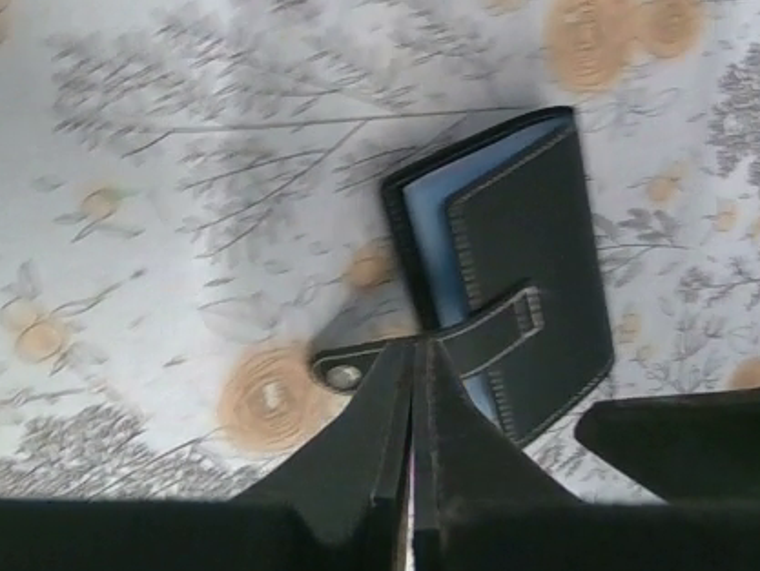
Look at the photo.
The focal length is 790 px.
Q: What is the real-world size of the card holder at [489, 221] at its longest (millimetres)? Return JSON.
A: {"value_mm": 108}
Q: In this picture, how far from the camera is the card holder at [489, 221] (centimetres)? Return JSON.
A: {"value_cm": 25.0}
